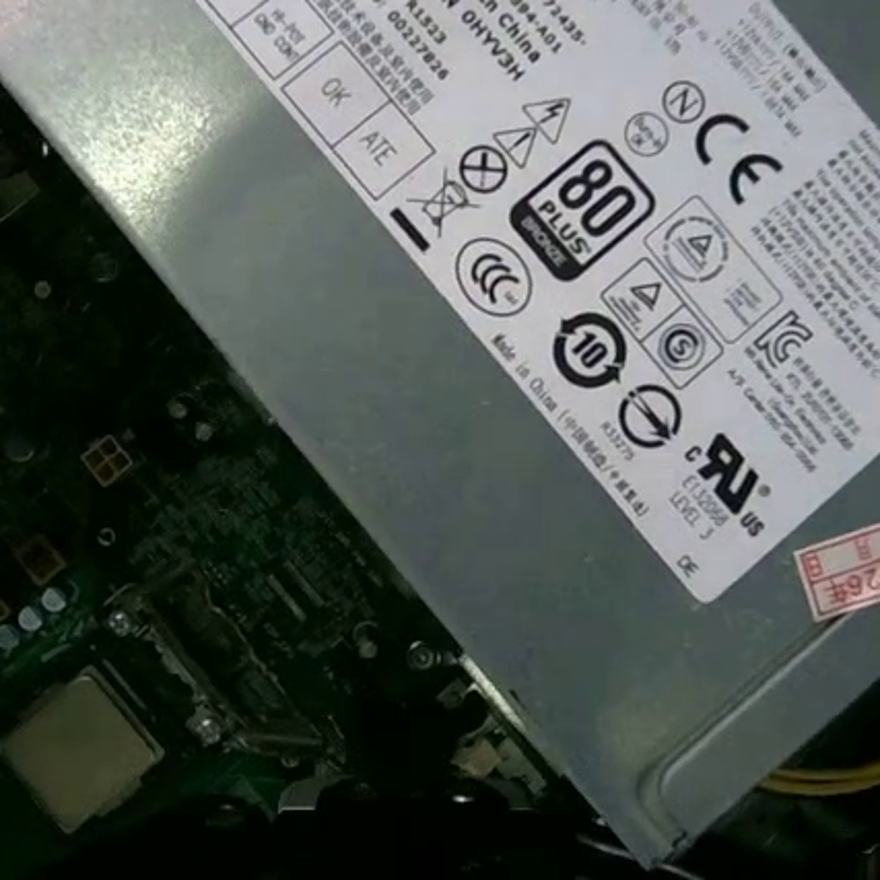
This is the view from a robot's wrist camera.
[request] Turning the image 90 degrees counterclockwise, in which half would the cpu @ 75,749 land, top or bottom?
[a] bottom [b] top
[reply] [a]
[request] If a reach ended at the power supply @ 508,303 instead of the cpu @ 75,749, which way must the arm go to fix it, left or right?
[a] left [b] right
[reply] [a]
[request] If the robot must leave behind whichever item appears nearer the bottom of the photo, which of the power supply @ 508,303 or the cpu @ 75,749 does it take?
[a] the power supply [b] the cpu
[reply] [a]
